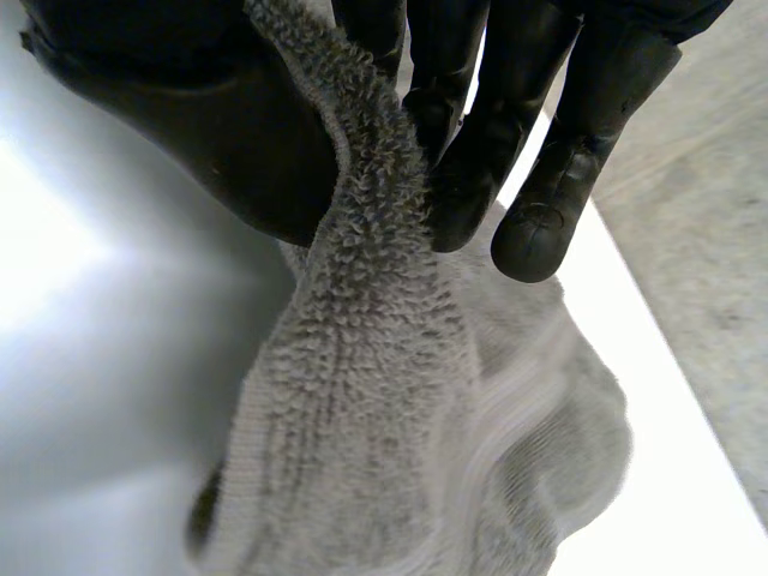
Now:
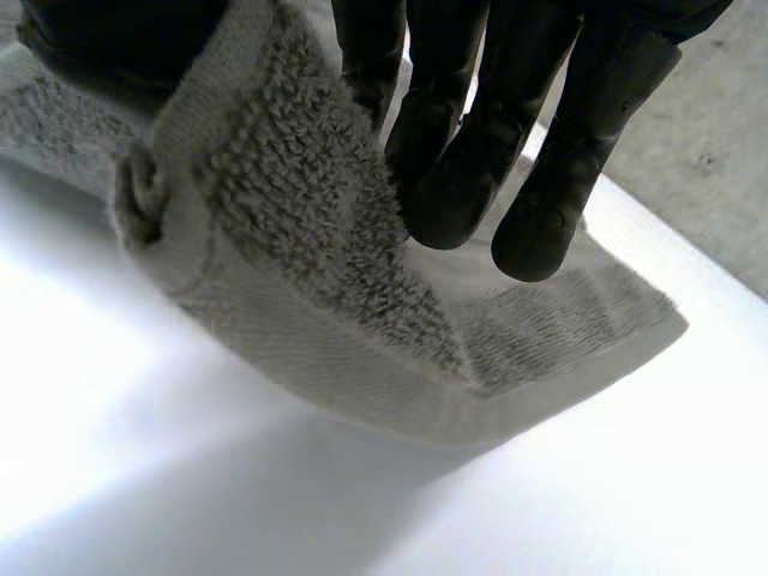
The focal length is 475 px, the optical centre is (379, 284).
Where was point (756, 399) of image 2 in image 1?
[685, 545]
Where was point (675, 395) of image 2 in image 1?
[621, 522]
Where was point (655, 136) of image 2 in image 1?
[696, 274]
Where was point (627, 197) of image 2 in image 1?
[648, 315]
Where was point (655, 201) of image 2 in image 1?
[671, 329]
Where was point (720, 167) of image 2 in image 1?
[739, 327]
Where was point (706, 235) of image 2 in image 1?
[701, 378]
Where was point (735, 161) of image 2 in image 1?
[754, 327]
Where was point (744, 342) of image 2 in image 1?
[694, 490]
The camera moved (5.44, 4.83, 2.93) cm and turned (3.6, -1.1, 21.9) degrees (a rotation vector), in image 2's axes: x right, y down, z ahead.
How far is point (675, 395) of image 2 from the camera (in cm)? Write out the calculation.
In image 1: (621, 522)
Lens distortion: small
Without the rotation = (621, 522) rotated by (-3.6, 1.1, -21.9) degrees = (720, 448)
Shift in y = 448 - 395 = 53 px
Pixels from centre = 448 - 284 = 164 px
Depth = (focal length * move down - pixels from centre * move ahead) / shift = (475 * 4.83 - 164 * 2.93) / 53 = (2294.25 - 480.52) / 53 = 1813.73 / 53 = 34.2 cm
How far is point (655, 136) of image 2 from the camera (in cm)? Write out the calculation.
In image 1: (696, 274)
Lens distortion: small
Without the rotation = (696, 274) rotated by (-3.6, 1.1, -21.9) degrees = (686, 183)
Shift in y = 183 - 136 = 47 px
Pixels from centre = 183 - 284 = -101 px
Depth = (focal length * move down - pixels from centre * move ahead) / shift = (475 * 4.83 - (-101) * 2.93) / 47 = (2294.25 - (-295.93)) / 47 = 2590.18 / 47 = 55.1 cm
